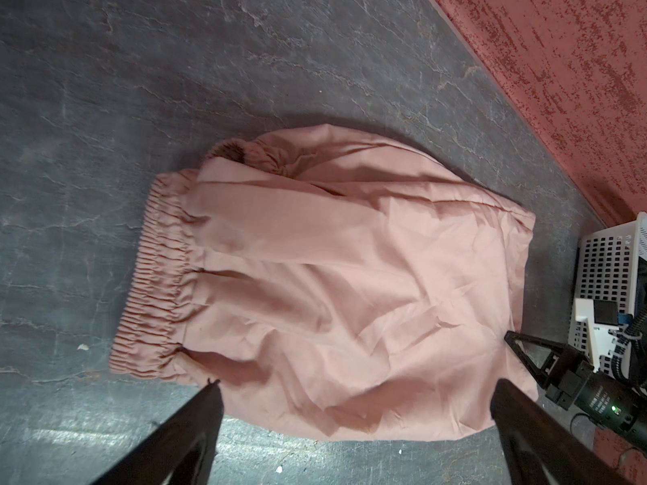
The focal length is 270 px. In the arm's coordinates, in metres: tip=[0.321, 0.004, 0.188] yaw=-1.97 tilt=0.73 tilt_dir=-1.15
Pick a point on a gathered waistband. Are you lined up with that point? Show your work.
Gathered waistband: pixel (153, 290)
Where the gripper would land if lowered vertically: (260, 318)
Error right in the picture: about -0.069 m
Error up in the picture: about 0.023 m
Picture right, in the arm's axes = (cos(yaw), sin(yaw)) = (cos(-1.97), sin(-1.97)) = (-0.389, -0.921)
Picture up, in the arm's axes = (-sin(yaw), cos(yaw)) = (0.921, -0.389)
Move = error right * picture right + error up * picture up = -0.069 * (-0.389, -0.921) + 0.023 * (0.921, -0.389) = (0.048, 0.055) m
New position = tip + move = (0.321, 0.004) + (0.048, 0.055) = (0.369, 0.059) m
Length of the move = sqrt(0.048^2 + 0.055^2) = 0.073 m
Lined up (within 0.02 m)? 0.073 >= 0.02, so no
